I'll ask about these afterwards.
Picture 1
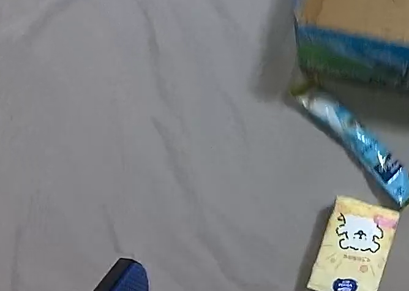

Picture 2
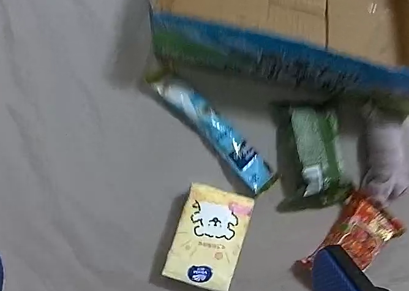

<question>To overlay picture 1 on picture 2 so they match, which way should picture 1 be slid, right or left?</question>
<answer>left</answer>
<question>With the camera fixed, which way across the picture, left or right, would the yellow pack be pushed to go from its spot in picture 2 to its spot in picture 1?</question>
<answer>right</answer>
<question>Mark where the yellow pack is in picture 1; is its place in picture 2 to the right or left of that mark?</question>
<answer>left</answer>
